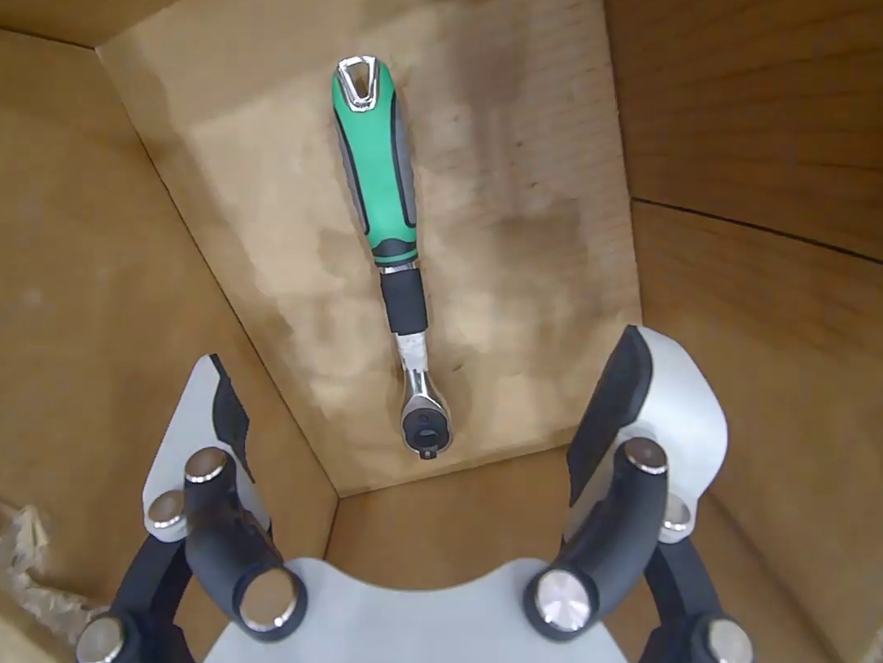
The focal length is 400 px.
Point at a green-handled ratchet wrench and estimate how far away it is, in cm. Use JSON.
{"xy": [386, 209], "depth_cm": 18.0}
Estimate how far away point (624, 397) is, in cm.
8.6
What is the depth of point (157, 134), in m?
0.188
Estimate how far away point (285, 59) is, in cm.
17.4
